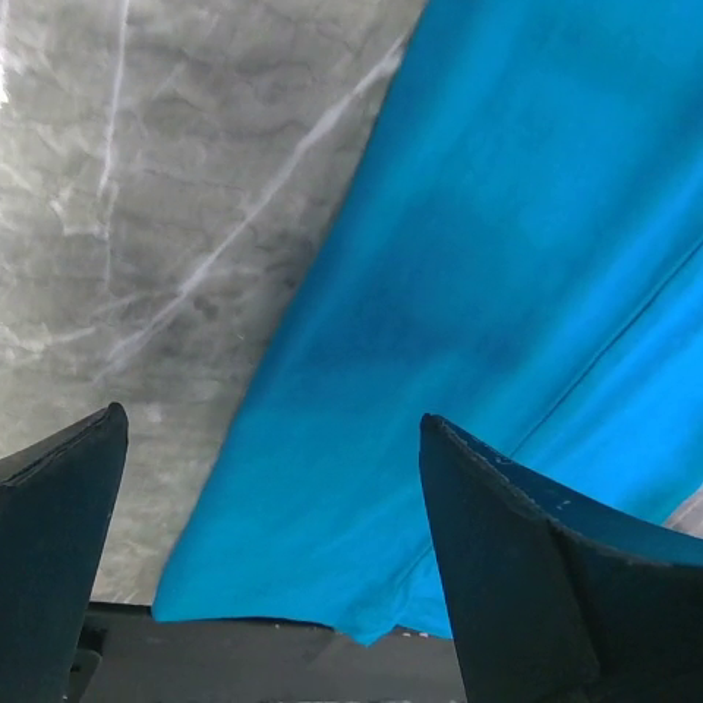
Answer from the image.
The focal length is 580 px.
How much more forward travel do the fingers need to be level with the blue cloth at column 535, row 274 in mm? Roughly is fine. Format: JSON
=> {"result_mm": 49}
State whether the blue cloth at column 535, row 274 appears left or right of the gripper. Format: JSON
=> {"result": "right"}
